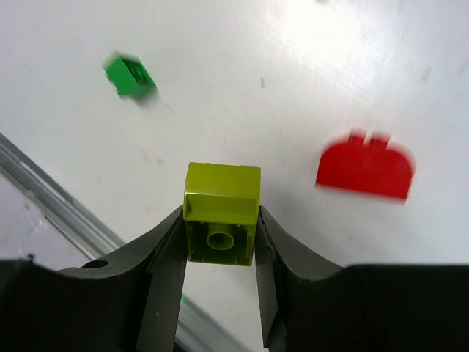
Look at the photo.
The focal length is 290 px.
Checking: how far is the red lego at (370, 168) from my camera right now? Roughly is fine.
8 inches
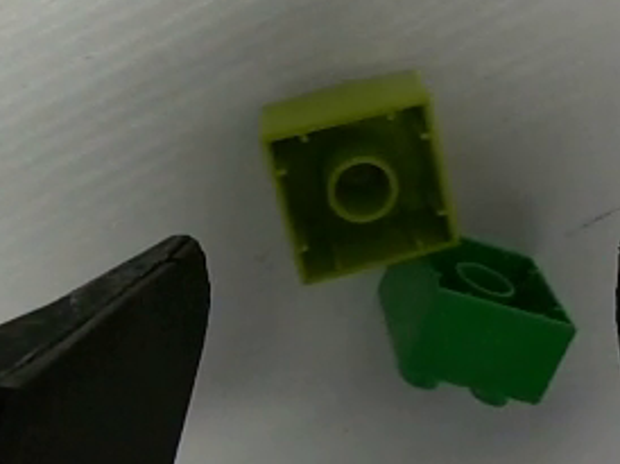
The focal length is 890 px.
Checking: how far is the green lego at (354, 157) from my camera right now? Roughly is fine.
7 inches
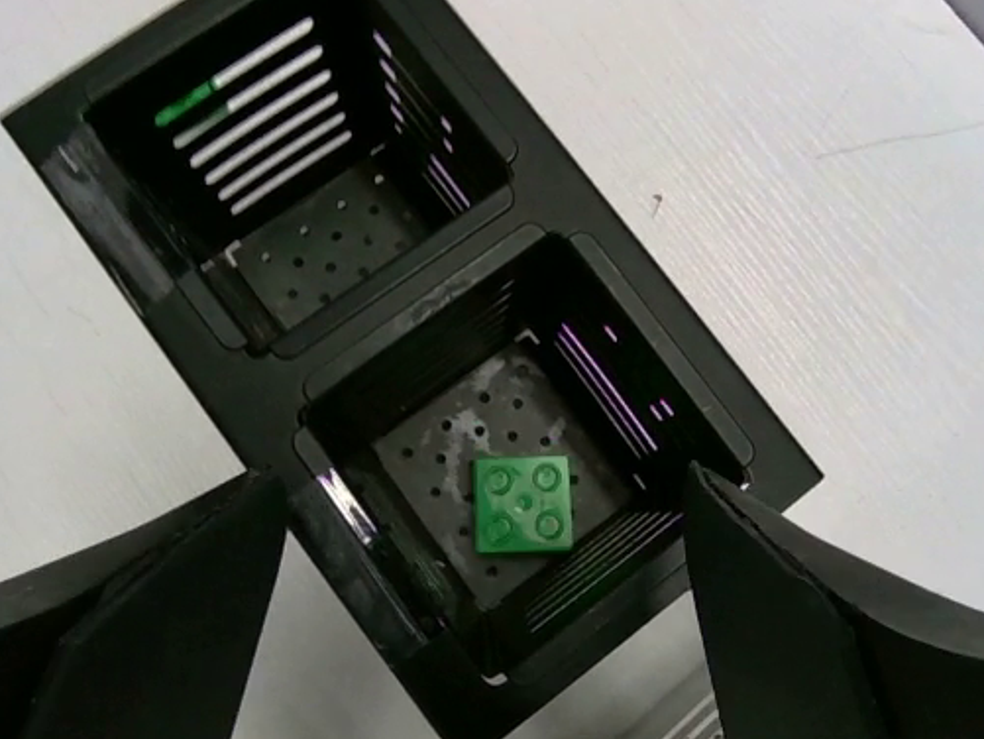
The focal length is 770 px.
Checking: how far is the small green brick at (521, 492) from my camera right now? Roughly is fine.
11 inches
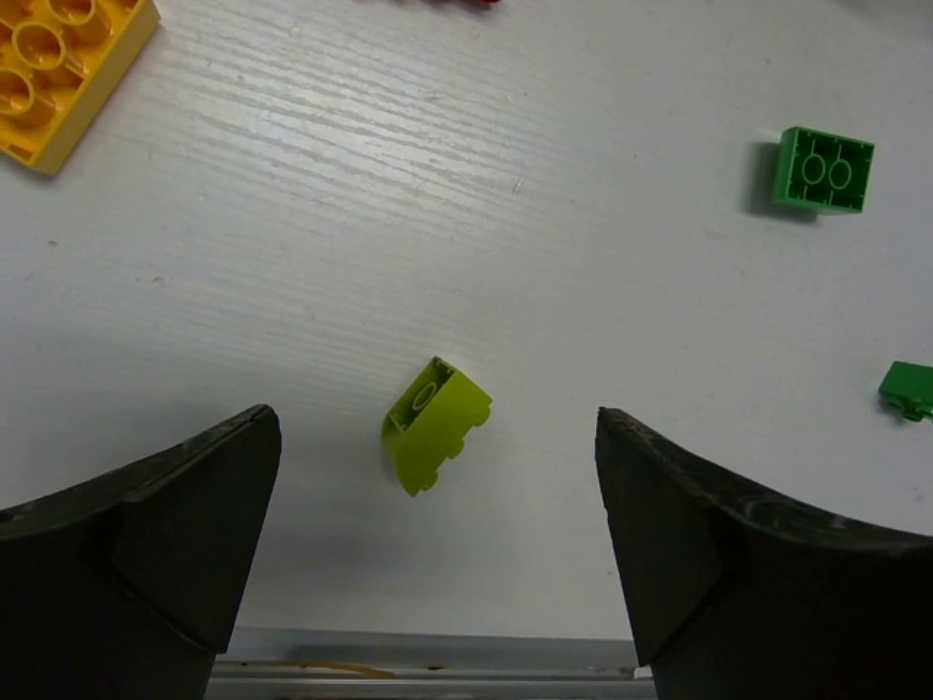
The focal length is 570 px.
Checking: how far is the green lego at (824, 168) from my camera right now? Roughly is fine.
10 inches
